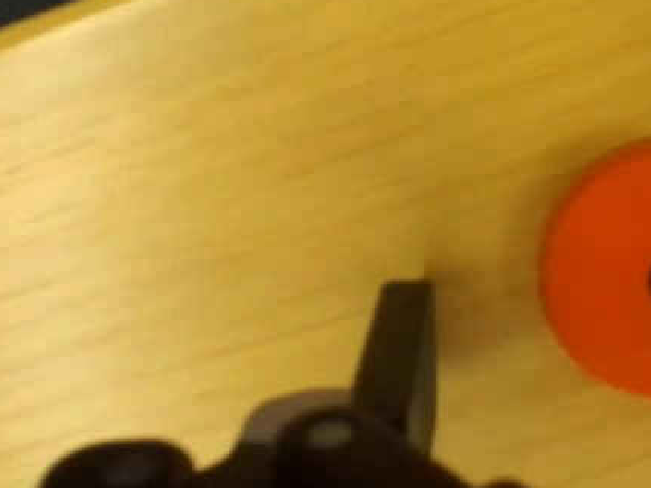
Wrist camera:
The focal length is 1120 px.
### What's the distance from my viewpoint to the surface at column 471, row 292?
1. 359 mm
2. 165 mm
2

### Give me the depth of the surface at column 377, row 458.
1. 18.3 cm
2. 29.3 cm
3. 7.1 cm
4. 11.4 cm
4

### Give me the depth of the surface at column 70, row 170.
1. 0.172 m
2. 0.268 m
1

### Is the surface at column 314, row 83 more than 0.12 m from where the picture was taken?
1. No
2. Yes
2

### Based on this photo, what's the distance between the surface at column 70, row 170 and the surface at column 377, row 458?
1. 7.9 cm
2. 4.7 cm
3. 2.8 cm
1

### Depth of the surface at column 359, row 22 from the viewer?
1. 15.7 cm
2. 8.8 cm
1

